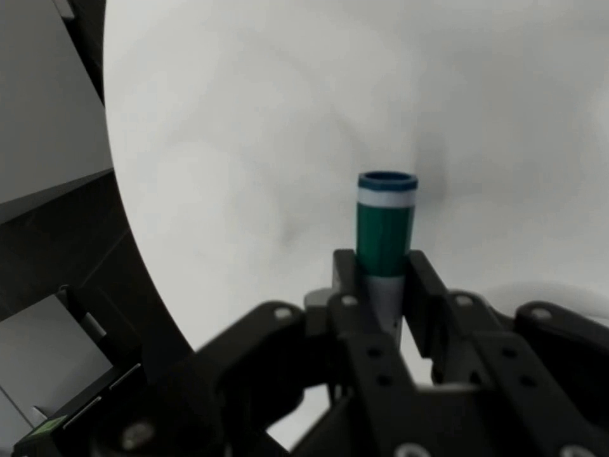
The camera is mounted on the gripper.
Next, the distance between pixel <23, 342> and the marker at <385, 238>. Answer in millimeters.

Straight line: 1430 mm.

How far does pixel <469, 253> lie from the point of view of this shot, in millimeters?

Looks like 295 mm.

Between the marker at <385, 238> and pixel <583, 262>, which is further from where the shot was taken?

Pixel <583, 262> is the more distant one.

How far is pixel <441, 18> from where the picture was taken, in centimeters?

Estimated at 25.5 cm.

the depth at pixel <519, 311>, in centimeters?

The depth is 12.5 cm.

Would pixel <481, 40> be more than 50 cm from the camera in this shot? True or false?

false

